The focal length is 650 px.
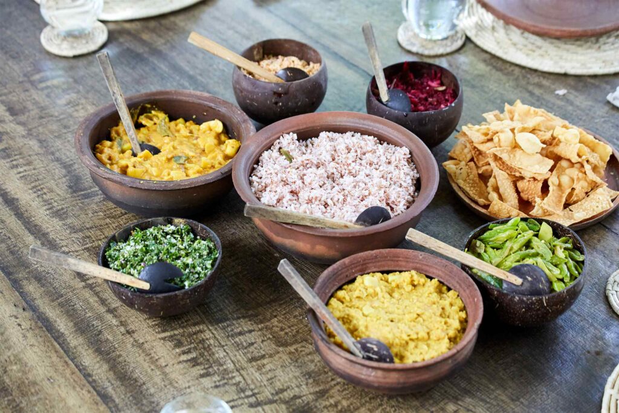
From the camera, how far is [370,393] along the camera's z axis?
199 cm

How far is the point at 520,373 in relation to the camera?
6.72ft

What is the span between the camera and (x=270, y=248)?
254 cm

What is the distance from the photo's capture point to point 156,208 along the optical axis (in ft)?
8.20

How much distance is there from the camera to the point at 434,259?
210 centimetres

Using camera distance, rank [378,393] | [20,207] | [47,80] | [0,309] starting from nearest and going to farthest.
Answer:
1. [378,393]
2. [0,309]
3. [20,207]
4. [47,80]

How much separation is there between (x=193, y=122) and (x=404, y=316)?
54.8 inches

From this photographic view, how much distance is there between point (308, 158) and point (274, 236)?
1.16 feet

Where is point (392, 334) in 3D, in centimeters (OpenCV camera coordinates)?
(24, 37, 191)

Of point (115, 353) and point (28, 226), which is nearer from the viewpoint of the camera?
point (115, 353)

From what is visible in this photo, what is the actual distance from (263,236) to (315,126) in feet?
1.61

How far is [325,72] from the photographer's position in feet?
9.85

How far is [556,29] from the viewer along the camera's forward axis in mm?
3465

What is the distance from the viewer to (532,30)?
139 inches

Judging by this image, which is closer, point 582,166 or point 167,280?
point 167,280

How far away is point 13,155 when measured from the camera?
9.91ft

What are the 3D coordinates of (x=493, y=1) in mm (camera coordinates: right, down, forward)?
(1037, -1154, 3689)

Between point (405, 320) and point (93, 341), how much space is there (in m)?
1.03

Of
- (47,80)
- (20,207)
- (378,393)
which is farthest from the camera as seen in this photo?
(47,80)

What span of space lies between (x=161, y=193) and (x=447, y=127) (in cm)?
122

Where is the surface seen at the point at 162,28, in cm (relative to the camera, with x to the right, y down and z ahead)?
(-89, -107, 396)

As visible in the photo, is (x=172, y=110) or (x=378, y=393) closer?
(x=378, y=393)

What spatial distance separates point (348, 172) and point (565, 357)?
0.98m
